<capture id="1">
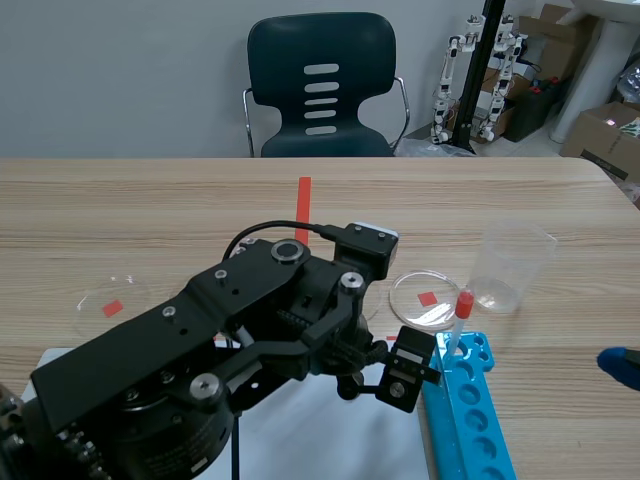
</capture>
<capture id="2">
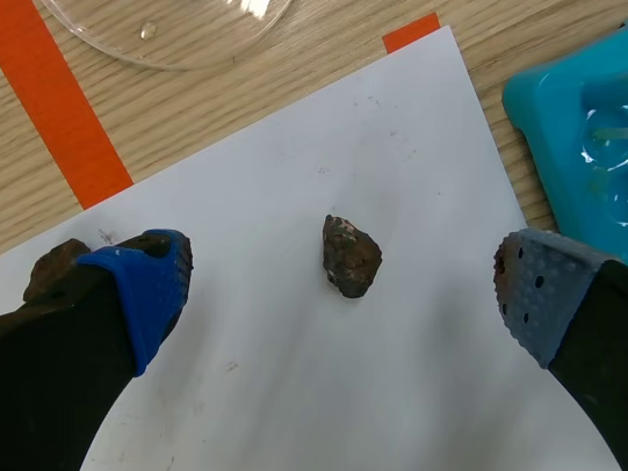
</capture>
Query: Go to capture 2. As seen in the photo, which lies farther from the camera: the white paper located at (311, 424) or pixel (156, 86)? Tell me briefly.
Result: the white paper located at (311, 424)
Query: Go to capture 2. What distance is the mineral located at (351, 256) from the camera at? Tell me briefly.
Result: The depth is 5.7 inches.
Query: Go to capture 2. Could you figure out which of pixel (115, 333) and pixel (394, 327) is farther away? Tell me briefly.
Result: Pixel (394, 327) is more distant.
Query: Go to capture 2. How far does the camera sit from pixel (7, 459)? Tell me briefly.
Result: Approximately 2.5 inches.
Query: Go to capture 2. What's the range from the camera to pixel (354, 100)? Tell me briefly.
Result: Looks like 6.1 inches.
